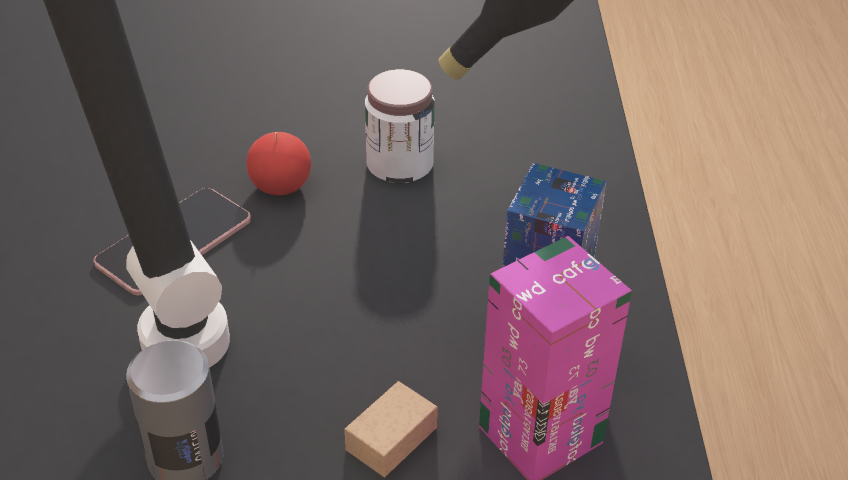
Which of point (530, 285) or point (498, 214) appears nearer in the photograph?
point (530, 285)

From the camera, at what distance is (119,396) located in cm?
106.1

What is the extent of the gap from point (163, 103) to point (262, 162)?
0.781 feet

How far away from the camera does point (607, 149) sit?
4.418 feet

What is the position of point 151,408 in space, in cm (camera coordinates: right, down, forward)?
(-21.7, 13.4, 91.3)

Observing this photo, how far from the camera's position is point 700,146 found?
2.735 meters

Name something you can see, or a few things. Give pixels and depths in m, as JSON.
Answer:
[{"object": "box", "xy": [391, 428], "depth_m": 0.998}, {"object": "can", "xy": [176, 411], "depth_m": 0.916}]

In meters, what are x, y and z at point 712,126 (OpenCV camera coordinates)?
(0.703, -0.277, 2.795)

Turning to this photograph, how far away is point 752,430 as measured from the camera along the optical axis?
2.105 m

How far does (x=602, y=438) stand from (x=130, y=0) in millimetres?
942

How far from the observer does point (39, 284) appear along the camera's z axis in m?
1.168

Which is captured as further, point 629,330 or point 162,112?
point 162,112

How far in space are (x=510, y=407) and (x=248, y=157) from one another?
1.475 ft

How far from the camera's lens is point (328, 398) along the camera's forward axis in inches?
41.84

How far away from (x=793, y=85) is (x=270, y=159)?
2.051 meters

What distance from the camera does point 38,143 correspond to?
134.1 cm

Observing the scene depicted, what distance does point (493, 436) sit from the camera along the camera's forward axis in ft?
3.350

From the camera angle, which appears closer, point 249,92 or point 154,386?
point 154,386
